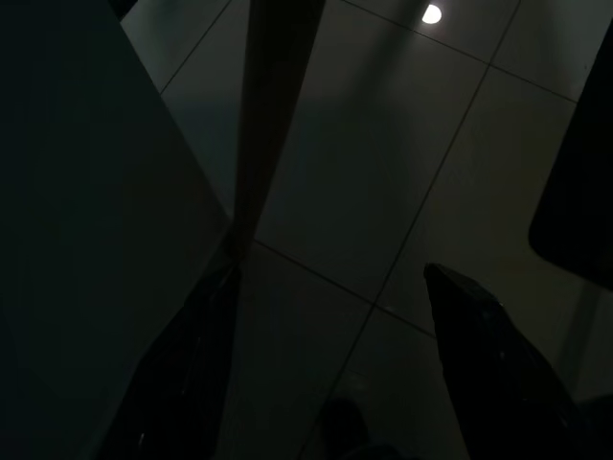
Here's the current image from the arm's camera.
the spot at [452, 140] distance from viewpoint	801 mm.
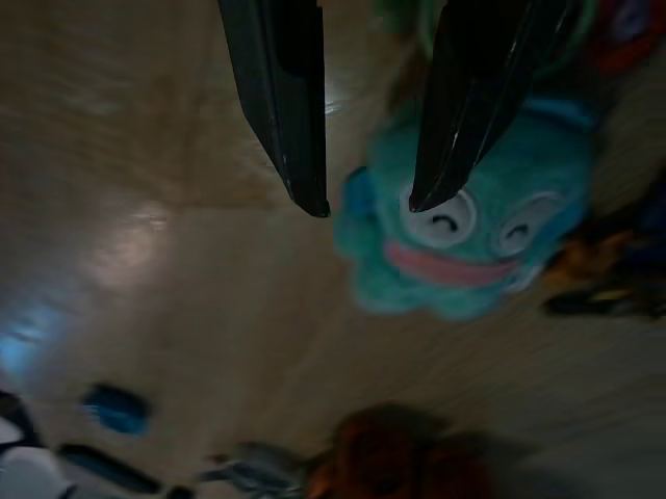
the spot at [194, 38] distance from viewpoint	135 mm.
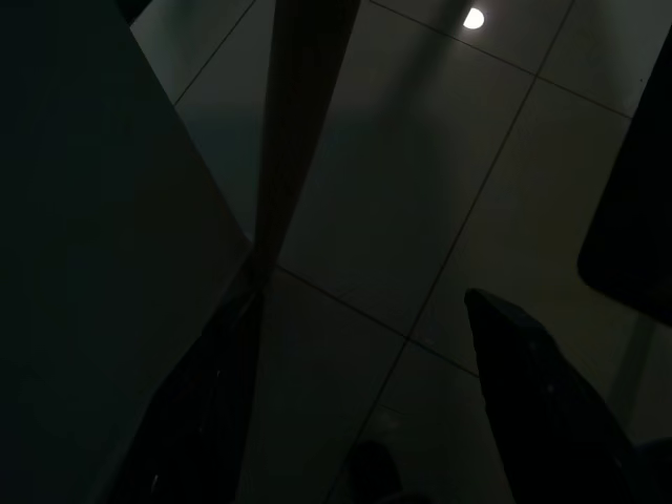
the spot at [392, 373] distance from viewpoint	682 mm.
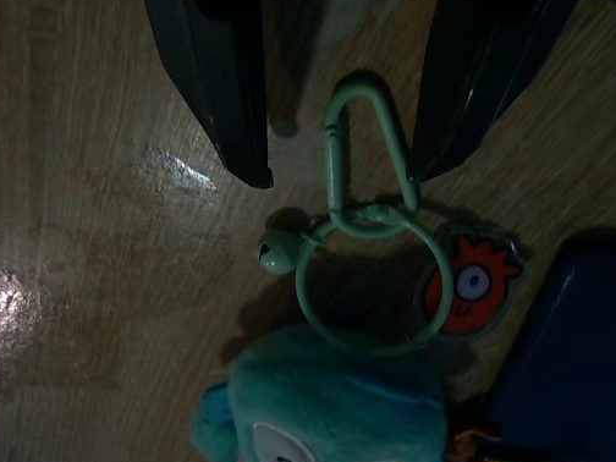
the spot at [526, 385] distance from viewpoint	157 mm.
